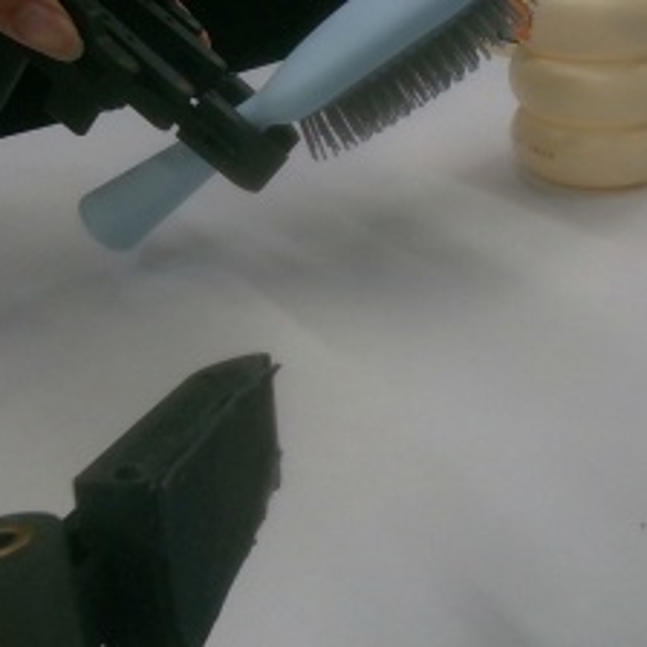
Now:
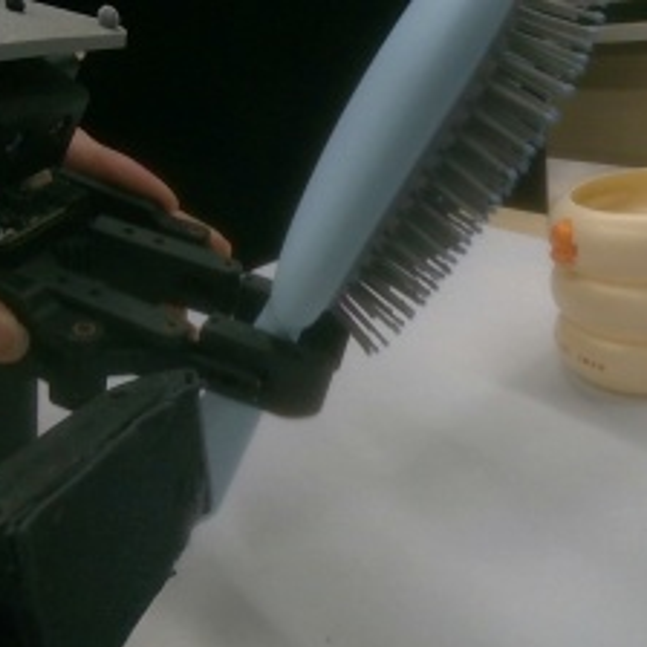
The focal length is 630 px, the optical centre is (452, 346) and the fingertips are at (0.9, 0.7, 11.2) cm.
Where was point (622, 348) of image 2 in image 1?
[572, 135]
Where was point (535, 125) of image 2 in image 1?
out of view
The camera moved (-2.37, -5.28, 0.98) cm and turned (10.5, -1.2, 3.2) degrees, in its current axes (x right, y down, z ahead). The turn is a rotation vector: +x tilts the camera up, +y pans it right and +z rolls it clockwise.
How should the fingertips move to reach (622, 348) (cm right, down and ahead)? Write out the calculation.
Match in image 1: (572, 135)
Lens distortion: small
Without the rotation = (572, 135) rotated by (-10.5, 1.2, -3.2) degrees = (572, 250)
Shift in y = 250 - 348 = -98 px
Pixels from centre = 250 - 346 = -96 px
Depth = (focal length * move down - pixels from centre * move ahead) / shift = (630 * (-5.28) - (-96) * 0.98) / (-98) = (-3326.4 - (-94.08)) / (-98) = -3232.32 / (-98) = 33.0 cm
Right of the camera = (x - centre x) * depth / focal length = (622 - 452) * 33.0 / 630 = 8.9 cm
Down from the camera = (y - centre y) * depth / focal length = (348 - 346) * 33.0 / 630 = 0.1 cm
From the fingertips = (right, down, depth) - fingertips = (8.9, 0.1, 33.0) - (0.9, 0.7, 11.2) = (8.0, -0.6, 21.8) cm
Would the fingertips close on that exact spot? no
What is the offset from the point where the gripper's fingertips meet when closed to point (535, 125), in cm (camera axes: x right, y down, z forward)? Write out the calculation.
Match in image 1: out of view, so can't triangulate
Estimated depth ~ 16.4 cm
Right of the camera = (x - centre x) * depth / focal length = (535 - 452) * 16.4 / 630 = 2.2 cm
Down from the camera = (y - centre y) * depth / focal length = (125 - 346) * 16.4 / 630 = -5.8 cm
From the fingertips = (right, down, depth) - fingertips = (2.2, -5.8, 16.4) - (0.9, 0.7, 11.2) = (1.3, -6.5, 5.2) cm
Would the fingertips close on that exact spot? no
